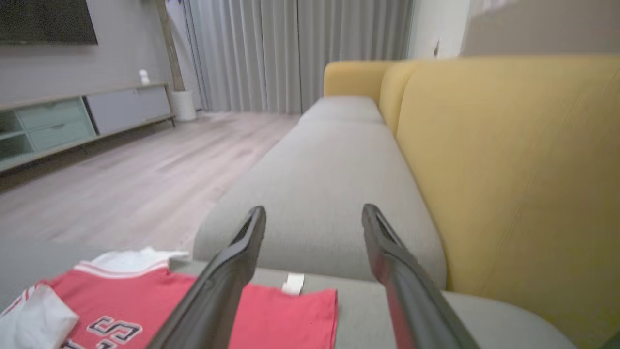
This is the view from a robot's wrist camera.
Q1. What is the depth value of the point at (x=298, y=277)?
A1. Roughly 374 mm.

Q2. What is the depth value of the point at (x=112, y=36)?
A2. Roughly 2236 mm.

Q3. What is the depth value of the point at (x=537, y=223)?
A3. Roughly 332 mm.

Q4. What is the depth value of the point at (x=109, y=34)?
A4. Roughly 2209 mm.

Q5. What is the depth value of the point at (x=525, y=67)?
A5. Roughly 396 mm.

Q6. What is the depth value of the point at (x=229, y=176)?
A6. Roughly 1572 mm.

